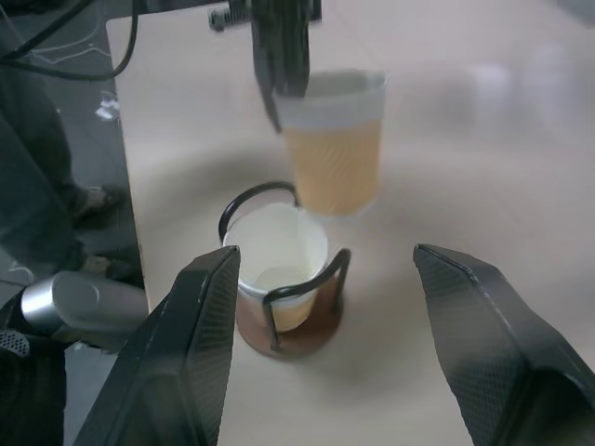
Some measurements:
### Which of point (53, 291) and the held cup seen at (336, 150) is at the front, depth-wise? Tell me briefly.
That's the held cup seen at (336, 150).

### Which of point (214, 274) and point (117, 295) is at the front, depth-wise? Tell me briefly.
That's point (214, 274).

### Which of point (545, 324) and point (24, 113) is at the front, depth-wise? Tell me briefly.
That's point (545, 324).

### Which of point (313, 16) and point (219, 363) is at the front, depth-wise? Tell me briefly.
That's point (219, 363).

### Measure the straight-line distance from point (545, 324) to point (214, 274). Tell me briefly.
Straight line: 6.3 cm.

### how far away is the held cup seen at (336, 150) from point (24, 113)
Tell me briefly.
Around 94.6 cm, point to point.

